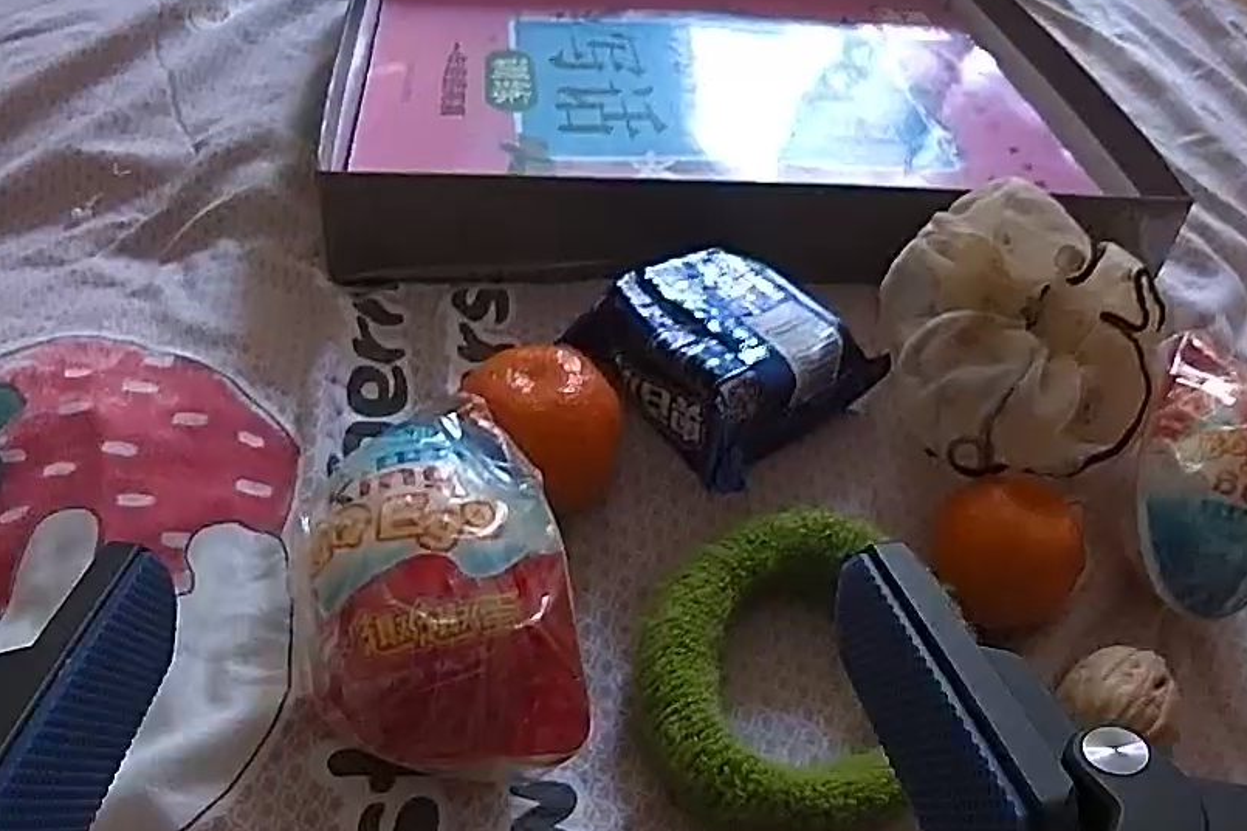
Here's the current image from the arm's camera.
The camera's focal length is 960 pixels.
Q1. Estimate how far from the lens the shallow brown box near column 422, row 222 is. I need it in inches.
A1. 10.8 inches

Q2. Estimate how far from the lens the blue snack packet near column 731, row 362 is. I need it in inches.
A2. 8.6 inches

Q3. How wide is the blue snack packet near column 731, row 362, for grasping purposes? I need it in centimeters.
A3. 5.8 centimeters

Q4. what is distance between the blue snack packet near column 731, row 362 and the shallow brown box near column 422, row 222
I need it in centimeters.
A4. 10.1 centimeters

